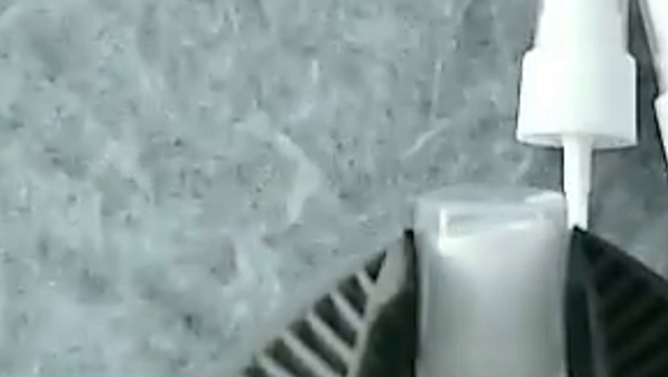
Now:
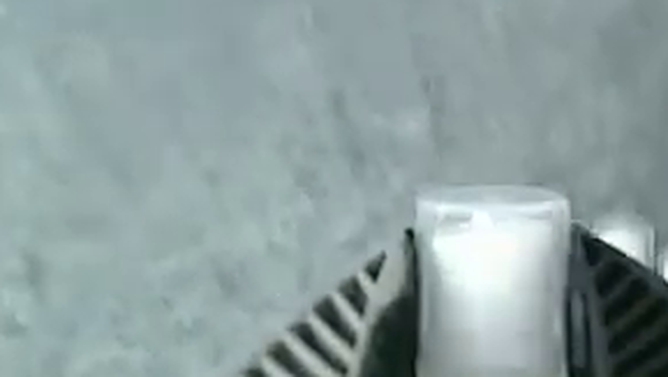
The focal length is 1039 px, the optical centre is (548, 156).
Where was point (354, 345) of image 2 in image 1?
on the gripper
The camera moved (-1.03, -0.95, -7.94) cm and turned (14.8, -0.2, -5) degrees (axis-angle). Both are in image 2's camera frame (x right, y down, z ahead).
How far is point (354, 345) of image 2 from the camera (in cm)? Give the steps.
In image 1: it moves with the camera, so can't triangulate
Estimated depth: about 11.3 cm
